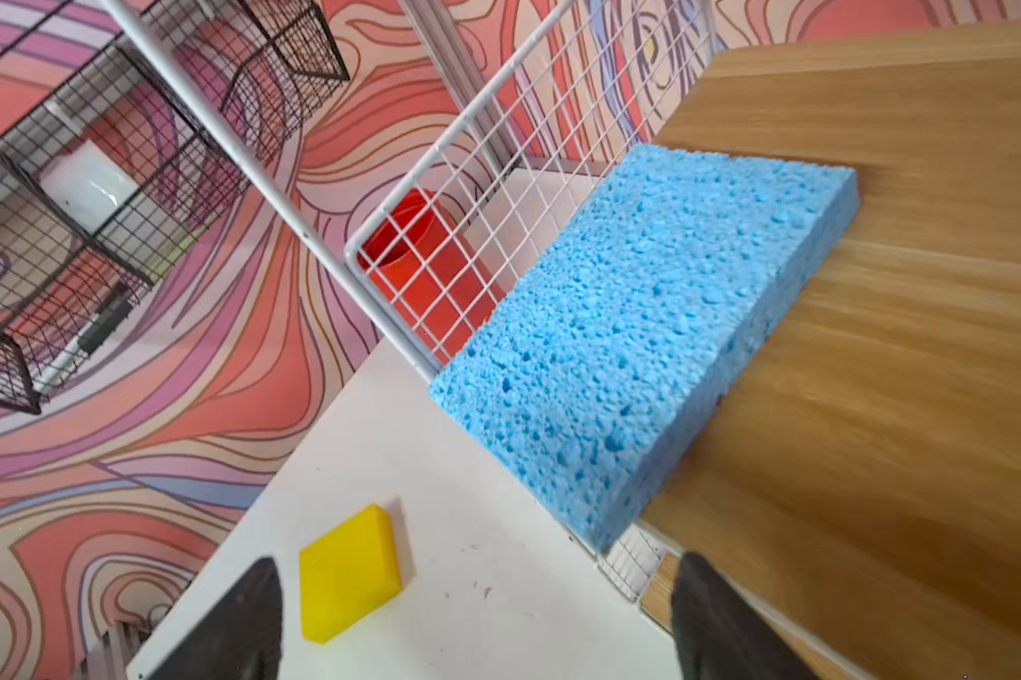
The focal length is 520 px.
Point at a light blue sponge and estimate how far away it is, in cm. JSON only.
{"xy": [604, 359], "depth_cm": 14.9}
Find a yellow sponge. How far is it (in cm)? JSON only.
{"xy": [350, 564], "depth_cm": 44.4}
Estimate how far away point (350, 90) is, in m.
0.633
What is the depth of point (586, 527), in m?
0.122
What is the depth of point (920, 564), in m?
0.099
